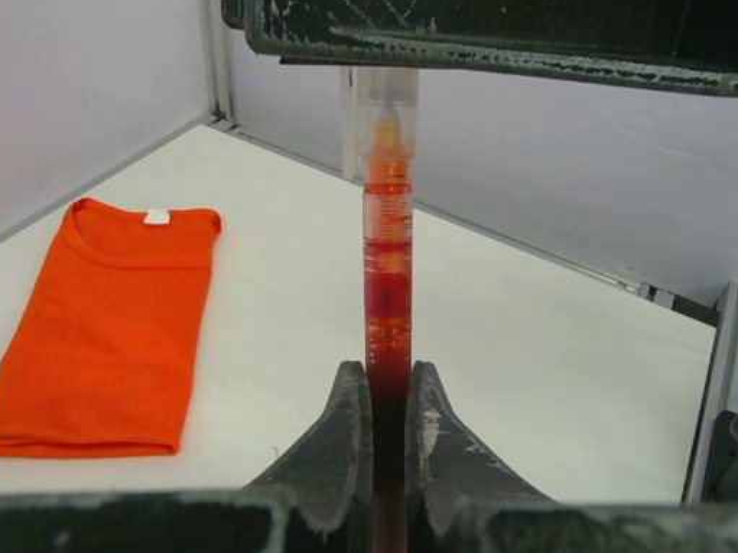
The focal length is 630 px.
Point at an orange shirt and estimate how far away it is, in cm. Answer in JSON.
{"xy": [88, 402], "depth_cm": 50.2}
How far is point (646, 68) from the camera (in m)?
0.102
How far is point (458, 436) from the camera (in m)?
0.098
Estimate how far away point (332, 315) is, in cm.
62.1
